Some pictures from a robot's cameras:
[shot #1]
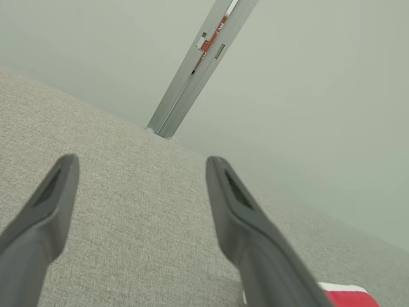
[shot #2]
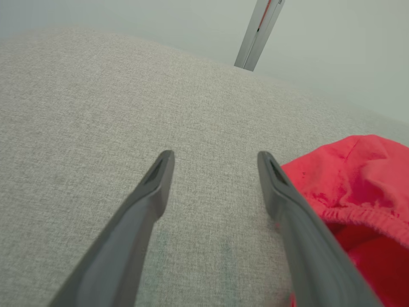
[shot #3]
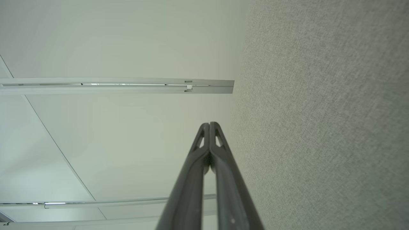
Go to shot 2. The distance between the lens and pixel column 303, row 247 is 6.3 cm.
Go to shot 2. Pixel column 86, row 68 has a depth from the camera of 25.6 cm.
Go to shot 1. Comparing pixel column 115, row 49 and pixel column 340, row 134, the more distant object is pixel column 340, row 134.
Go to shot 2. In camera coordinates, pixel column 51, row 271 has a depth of 12.3 cm.
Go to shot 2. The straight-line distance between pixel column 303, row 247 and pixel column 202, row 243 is 10.2 cm.
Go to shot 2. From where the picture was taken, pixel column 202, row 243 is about 15.3 cm away.
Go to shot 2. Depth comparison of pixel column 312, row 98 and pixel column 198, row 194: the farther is pixel column 312, row 98.
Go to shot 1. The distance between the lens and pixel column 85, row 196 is 27.5 cm.
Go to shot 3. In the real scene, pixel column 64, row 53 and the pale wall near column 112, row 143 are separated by 51.3 cm, point to point.
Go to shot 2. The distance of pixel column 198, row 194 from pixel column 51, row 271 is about 10.7 cm.
